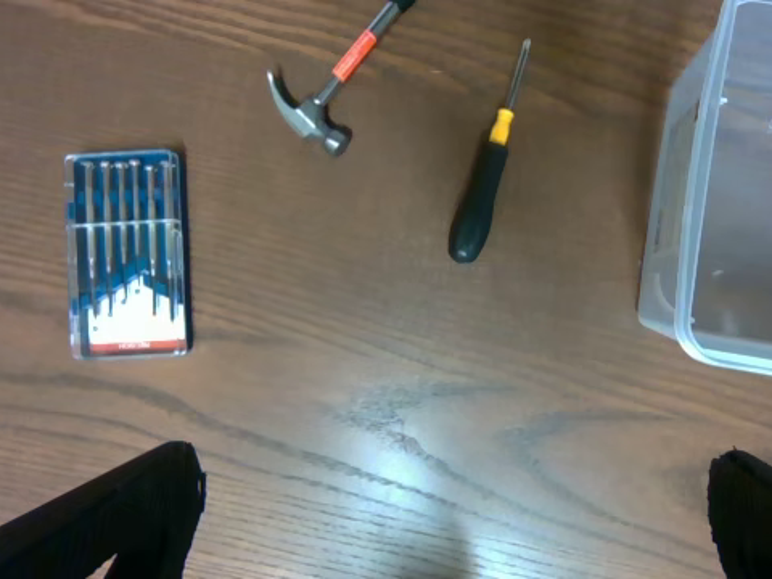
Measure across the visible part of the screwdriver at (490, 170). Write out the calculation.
Real span ≈ 14.6 cm
Endpoints: (459, 263), (530, 51)
Span in pixels = √((530 - 459)² + (263 - 51)²) = 224 px
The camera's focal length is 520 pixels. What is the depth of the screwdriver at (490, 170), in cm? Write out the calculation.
Distance = focal length × real span / span in pixels = 520 × 14.6 / 224 = 33.9 cm
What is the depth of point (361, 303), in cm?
33.7
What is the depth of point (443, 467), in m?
0.336
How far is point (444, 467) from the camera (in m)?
0.336
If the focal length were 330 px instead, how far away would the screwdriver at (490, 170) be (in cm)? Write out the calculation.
Distance = focal length × real span / span in pixels = 330 × 14.6 / 224 = 21.5 cm
